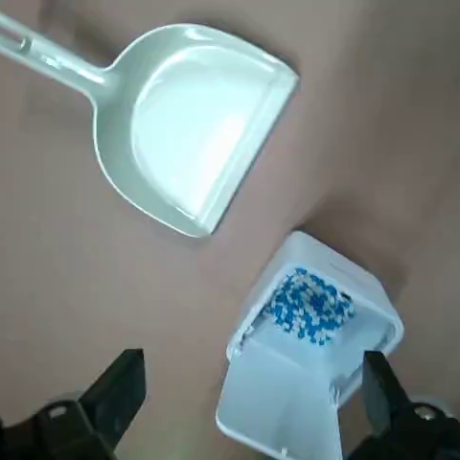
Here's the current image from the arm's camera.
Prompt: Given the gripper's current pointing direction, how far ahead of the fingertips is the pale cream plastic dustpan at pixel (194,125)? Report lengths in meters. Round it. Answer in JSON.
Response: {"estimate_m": 0.32}

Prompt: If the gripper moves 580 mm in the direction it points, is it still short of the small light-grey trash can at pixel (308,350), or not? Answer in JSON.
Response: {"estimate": false}

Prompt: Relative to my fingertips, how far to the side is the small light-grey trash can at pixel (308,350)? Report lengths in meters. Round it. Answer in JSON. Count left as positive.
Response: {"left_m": -0.05}

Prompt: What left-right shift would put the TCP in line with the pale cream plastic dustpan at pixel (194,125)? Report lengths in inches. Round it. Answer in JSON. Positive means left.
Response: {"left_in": 4}

